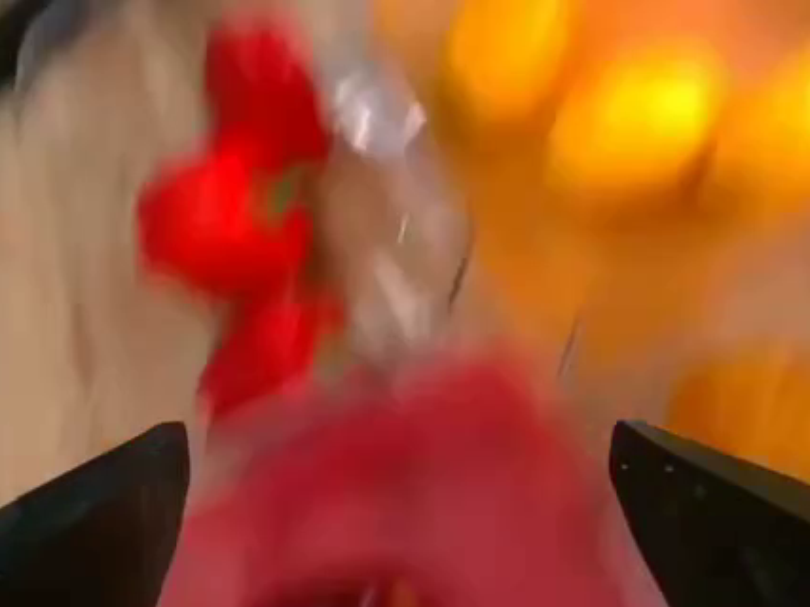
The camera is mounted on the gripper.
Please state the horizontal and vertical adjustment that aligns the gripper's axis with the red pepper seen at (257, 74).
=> Move 5.7 centimetres to the left and 7.2 centimetres up.
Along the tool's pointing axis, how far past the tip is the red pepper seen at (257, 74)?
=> The red pepper seen at (257, 74) is 21.8 centimetres ahead.
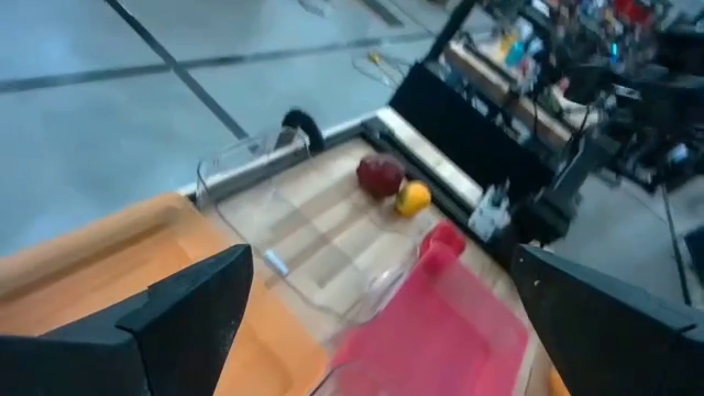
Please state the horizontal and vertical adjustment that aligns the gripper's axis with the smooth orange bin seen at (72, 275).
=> Move 29.1 centimetres to the left and 13.4 centimetres down.
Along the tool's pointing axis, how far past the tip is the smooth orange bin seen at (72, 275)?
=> The smooth orange bin seen at (72, 275) is 20.6 centimetres ahead.
